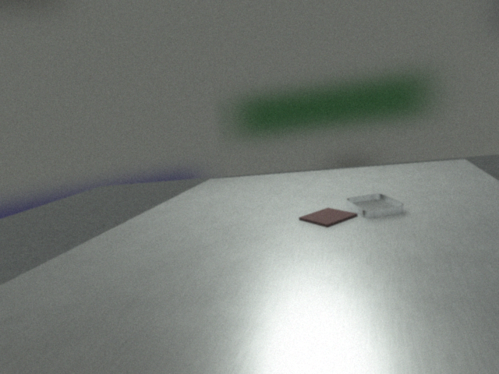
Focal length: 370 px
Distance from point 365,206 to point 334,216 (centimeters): 9 centimeters
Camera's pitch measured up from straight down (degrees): 79 deg
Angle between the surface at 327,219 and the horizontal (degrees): 0 deg
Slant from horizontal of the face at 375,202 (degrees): 1 deg
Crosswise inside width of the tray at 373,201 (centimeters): 8 centimeters
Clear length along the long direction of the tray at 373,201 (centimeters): 11 centimeters
